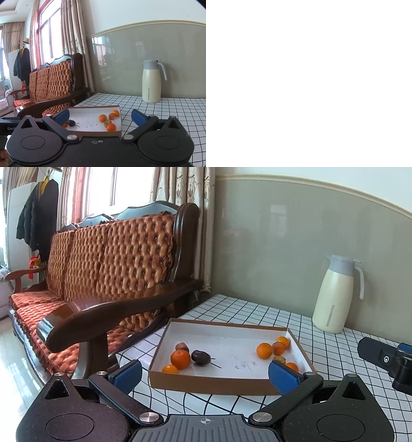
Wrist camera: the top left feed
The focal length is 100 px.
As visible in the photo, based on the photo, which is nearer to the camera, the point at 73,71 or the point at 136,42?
the point at 136,42

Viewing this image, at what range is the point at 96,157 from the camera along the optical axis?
40mm

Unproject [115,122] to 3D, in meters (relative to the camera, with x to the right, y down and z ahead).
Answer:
(0.067, 0.167, 0.431)

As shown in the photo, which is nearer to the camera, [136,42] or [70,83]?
[136,42]

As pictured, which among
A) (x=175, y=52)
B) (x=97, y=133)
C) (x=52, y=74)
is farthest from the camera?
(x=52, y=74)

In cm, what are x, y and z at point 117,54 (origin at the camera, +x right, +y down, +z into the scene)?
(13.3, -26.3, 74.0)

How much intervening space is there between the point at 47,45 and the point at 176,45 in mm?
1941

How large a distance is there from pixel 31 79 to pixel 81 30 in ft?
4.725

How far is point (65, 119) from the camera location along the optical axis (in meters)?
0.110

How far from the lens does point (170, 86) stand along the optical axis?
0.560m

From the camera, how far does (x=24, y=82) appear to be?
184.5 cm

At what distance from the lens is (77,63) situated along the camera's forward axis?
0.836 m

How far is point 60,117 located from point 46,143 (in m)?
0.058

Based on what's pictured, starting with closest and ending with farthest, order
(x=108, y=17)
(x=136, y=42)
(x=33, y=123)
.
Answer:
(x=33, y=123), (x=136, y=42), (x=108, y=17)

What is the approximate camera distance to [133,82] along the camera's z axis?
722 millimetres

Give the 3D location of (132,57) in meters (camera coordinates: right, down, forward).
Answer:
(0.236, -0.224, 0.680)

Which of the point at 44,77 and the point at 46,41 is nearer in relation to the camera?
the point at 44,77

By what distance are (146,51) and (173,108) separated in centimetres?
42.7

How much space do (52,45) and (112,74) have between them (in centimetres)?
123.0

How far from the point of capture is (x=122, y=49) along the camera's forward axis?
702mm

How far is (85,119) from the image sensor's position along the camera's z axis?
1.576ft

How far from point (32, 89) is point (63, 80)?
113.3 cm

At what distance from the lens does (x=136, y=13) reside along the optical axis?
54.8cm
